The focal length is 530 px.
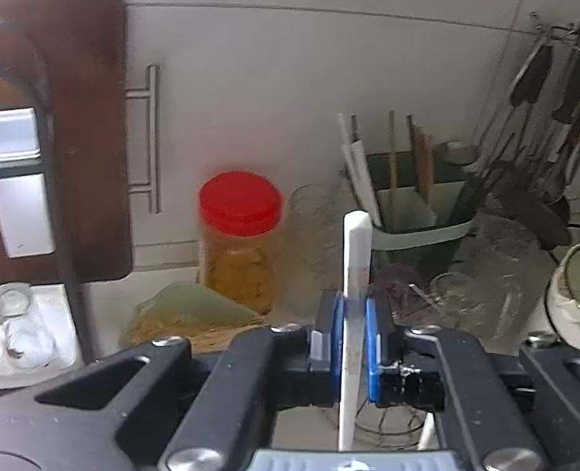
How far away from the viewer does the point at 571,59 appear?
57.4cm

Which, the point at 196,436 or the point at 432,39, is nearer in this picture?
the point at 196,436

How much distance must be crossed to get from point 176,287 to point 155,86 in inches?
9.11

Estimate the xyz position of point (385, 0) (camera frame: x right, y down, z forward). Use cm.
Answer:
(10.2, -25.9, 54.7)

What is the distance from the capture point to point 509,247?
0.606 m

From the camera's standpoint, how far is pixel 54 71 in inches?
18.04

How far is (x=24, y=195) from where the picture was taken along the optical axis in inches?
15.32

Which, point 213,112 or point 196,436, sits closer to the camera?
point 196,436

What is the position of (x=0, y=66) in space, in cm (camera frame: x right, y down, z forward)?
(-19.8, -10.6, 31.1)

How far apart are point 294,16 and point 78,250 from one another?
1.112 feet

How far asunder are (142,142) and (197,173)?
0.349 ft

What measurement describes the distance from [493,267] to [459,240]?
0.248ft

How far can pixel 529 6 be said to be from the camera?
603 mm

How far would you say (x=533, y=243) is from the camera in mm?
618

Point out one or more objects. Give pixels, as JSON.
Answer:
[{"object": "thin white utensil handle", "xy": [357, 273]}]

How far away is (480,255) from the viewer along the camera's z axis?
24.91 inches

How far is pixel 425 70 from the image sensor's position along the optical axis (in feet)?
2.052
